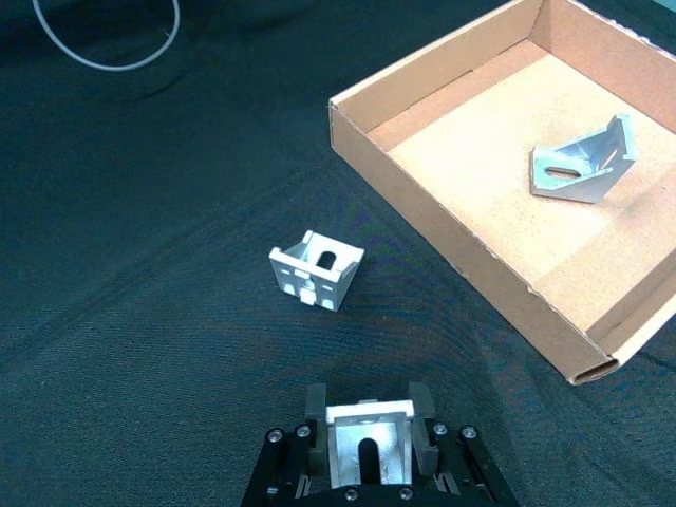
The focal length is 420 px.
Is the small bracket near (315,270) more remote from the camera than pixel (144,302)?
No.
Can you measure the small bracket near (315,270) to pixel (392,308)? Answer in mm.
About 58 millimetres.
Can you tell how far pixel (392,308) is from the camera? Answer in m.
About 0.226 metres.
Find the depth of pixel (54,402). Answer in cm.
About 20.2 centimetres.
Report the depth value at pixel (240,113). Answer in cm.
About 29.5 centimetres.
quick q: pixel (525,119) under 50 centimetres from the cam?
Yes.
